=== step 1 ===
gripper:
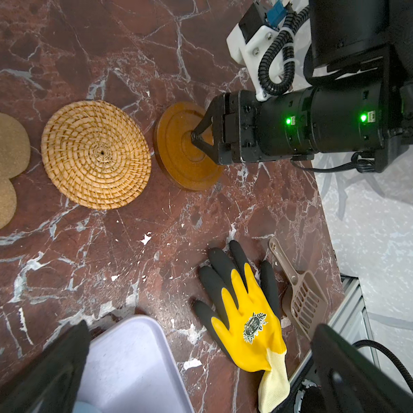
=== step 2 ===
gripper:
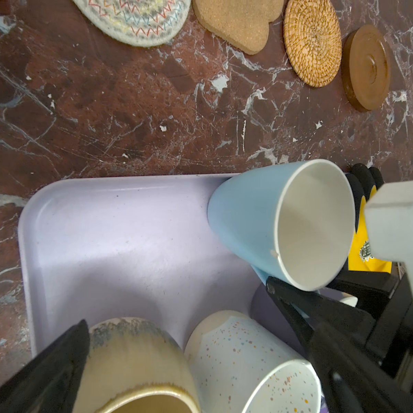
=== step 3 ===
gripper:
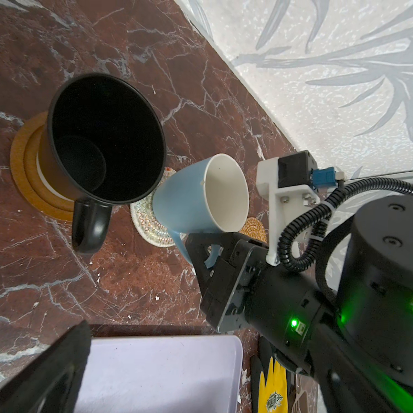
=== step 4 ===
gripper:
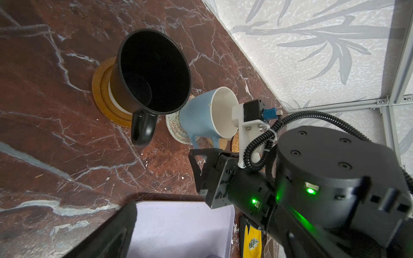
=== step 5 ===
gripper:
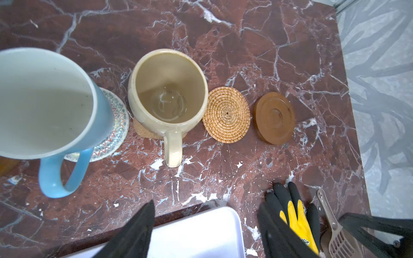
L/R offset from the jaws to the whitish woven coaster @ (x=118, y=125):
Left by 5.2 inches.
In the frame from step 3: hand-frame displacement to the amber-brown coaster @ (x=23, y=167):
Left by 6.2 inches, up by 0.8 inches, forward by 5.7 inches.
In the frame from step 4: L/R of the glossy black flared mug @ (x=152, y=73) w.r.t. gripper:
Left.
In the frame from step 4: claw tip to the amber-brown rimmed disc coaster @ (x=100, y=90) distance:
8.5 inches.
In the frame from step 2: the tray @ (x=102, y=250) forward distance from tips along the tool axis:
3.8 inches.
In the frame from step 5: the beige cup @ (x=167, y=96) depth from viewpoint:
9.8 inches.
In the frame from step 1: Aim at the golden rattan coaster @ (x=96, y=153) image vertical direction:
Up.
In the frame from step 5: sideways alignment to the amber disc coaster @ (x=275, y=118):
Right by 6.3 inches.
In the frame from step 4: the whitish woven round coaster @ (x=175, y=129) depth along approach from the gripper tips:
8.1 inches.
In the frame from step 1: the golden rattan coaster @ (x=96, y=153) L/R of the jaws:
Left.
